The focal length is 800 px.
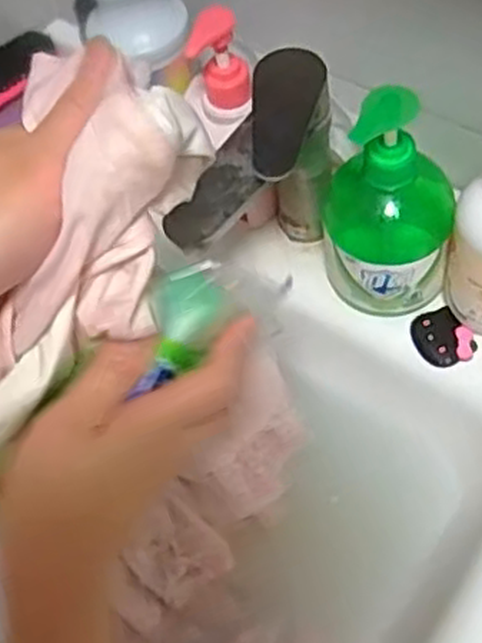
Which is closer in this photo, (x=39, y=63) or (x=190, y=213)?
(x=39, y=63)

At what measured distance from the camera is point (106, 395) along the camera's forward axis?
314 millimetres

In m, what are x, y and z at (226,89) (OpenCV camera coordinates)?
(-0.009, -0.146, 0.500)

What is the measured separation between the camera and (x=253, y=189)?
46.3cm

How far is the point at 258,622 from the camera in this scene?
0.495m

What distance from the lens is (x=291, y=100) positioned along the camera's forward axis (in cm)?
45.0

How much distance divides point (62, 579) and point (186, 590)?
0.236m

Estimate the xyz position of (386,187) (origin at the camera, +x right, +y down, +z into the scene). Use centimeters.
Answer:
(8.4, -7.7, 45.2)

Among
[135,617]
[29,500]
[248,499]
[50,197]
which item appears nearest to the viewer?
[50,197]

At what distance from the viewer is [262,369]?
1.370 ft

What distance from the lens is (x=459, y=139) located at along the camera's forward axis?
1.728 feet

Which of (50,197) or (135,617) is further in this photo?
(135,617)

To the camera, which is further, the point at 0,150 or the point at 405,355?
the point at 405,355

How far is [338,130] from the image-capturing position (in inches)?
21.05

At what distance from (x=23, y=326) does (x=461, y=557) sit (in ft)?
0.988

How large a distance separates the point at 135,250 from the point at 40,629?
0.134 m

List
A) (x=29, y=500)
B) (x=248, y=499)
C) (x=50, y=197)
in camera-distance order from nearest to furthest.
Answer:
(x=50, y=197), (x=29, y=500), (x=248, y=499)

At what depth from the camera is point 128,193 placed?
0.916 feet

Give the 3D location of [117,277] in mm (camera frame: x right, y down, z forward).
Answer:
(-45, -16, 302)

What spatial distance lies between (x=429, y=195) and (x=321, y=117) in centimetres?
10.2

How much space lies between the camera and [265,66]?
470mm

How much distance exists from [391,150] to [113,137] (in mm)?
211

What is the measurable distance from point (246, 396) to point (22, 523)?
5.73 inches
